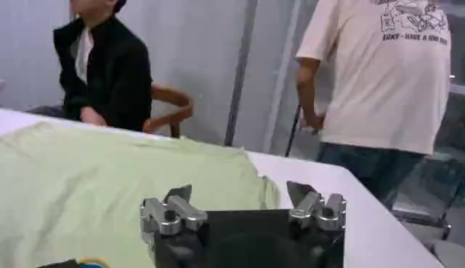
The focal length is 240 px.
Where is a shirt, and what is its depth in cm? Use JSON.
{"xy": [86, 43], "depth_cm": 100.9}
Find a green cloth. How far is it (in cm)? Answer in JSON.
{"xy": [80, 175], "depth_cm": 43.1}
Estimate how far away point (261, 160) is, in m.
0.645
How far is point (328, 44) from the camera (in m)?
0.854
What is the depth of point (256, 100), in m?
1.900
